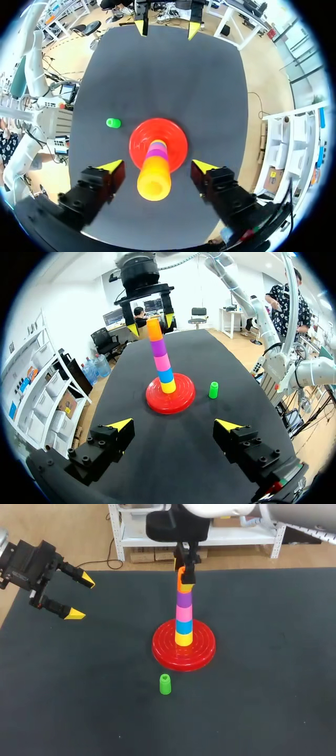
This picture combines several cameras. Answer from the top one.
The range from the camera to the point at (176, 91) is 342 mm.
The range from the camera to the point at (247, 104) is 337 mm.
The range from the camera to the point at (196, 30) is 136 mm.
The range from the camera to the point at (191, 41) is 364 mm.
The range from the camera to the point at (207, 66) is 351 mm.
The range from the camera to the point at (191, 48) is 359 mm.
